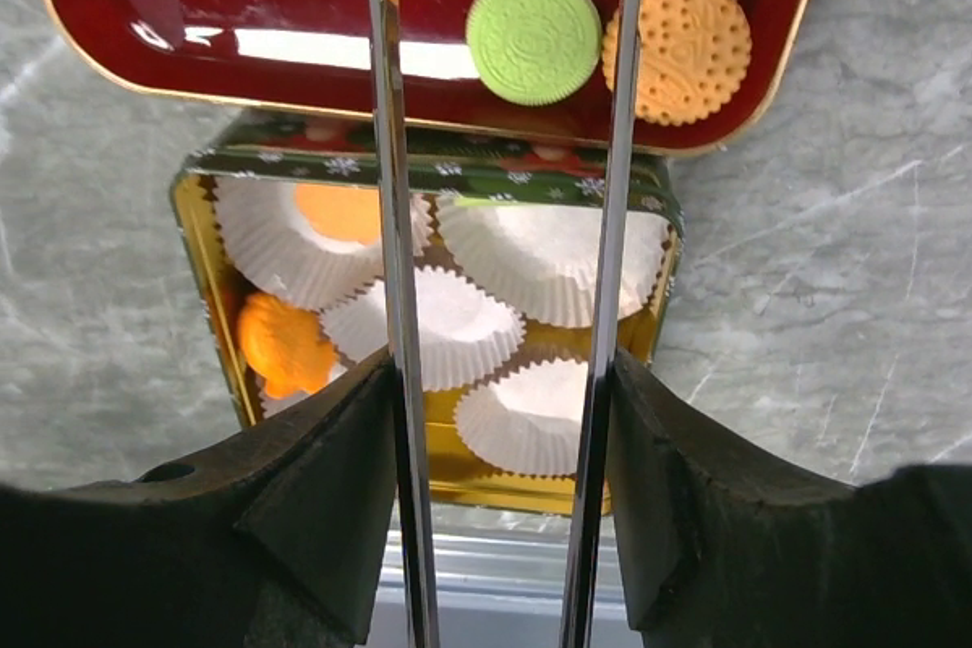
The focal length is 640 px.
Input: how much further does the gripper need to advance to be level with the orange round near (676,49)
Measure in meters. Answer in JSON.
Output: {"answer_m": 0.109}
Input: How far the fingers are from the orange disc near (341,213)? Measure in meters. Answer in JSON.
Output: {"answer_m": 0.124}
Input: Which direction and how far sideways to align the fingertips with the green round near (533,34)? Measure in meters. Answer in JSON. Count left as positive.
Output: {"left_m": -0.007}
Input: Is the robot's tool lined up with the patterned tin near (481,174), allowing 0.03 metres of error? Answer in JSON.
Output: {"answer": true}
